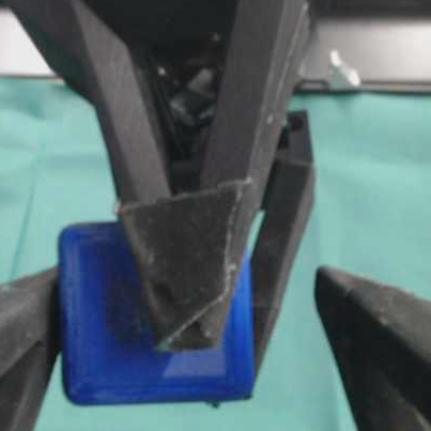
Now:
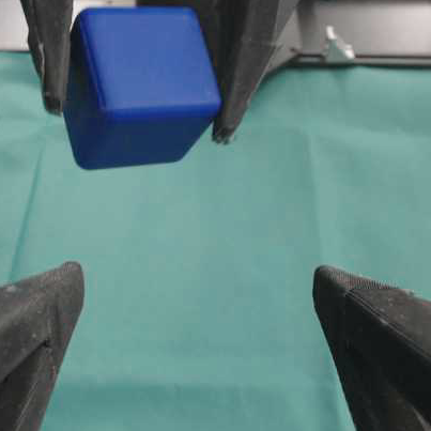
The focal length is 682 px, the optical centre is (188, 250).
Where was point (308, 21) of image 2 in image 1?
[311, 45]
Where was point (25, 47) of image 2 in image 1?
[19, 72]
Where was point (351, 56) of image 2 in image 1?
[356, 82]
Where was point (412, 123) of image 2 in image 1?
[420, 154]
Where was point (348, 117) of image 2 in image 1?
[353, 147]
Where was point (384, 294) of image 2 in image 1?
on the gripper
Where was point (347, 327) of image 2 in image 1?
on the gripper
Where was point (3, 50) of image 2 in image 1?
out of view
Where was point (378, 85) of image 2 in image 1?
[384, 113]
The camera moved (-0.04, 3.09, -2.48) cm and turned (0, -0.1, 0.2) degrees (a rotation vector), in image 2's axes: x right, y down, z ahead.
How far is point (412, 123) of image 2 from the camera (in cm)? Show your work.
Match in image 1: (420, 154)
Lens distortion: small
Corrected for the turn = (420, 154) rotated by (0, 0.1, -0.2) degrees = (421, 153)
Disparity in y = 153 − 123 = 30 px
Pixels from centre = 153 − 250 = -97 px
Depth = (focal length × move down − pixels from centre × move ahead) ÷ disparity = (682 × 3.09 − (-97) × (-2.48)) ÷ 30 = (2107.38 − 240.56) ÷ 30 = 1866.82 ÷ 30 = 62.2 cm
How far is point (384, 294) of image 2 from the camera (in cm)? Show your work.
Match in image 1: it moves with the camera, so can't triangulate
Depth ≈ 13.5 cm
